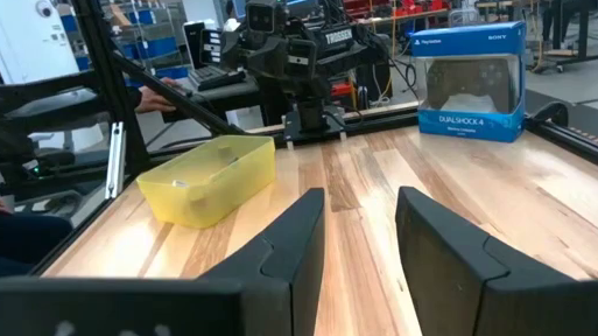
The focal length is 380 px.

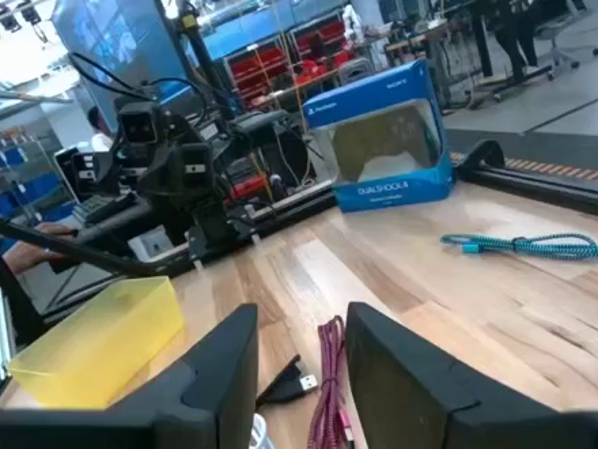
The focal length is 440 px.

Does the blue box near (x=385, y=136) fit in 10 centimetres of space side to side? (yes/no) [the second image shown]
no
